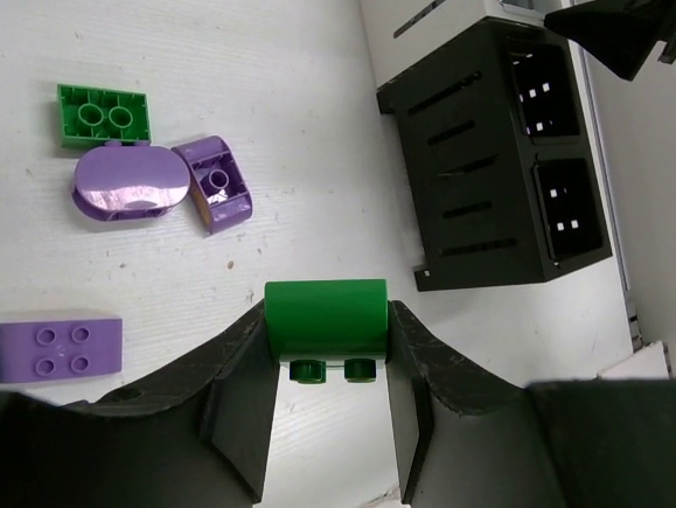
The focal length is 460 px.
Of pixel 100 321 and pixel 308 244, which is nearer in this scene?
pixel 100 321

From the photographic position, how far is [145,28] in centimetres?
31.3

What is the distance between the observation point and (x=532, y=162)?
1.057 ft

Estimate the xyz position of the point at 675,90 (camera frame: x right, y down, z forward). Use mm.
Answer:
(480, -232, 634)

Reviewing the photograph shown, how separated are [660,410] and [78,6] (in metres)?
0.362

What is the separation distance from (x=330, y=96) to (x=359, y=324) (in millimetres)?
307

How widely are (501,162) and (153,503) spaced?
0.318 meters

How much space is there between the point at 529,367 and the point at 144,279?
410 millimetres

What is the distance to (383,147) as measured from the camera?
419 mm

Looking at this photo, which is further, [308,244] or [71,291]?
[308,244]

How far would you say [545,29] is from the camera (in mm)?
351

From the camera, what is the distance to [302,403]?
1.129 ft

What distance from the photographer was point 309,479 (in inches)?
13.36

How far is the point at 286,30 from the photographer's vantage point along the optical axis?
376 millimetres

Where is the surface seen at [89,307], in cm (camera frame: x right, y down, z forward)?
(-14.8, 3.2, 27.4)

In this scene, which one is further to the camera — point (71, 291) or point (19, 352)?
point (71, 291)

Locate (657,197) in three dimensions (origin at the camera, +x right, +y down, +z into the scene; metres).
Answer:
(0.476, -0.083, 0.663)

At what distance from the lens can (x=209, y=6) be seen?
341 mm

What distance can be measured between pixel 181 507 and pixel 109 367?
0.727ft

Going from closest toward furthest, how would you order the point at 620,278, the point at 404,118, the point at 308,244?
the point at 308,244, the point at 404,118, the point at 620,278

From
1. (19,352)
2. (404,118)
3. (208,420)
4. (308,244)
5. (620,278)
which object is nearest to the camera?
(208,420)

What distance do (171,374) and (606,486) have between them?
0.076 metres

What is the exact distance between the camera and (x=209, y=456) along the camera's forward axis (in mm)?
75
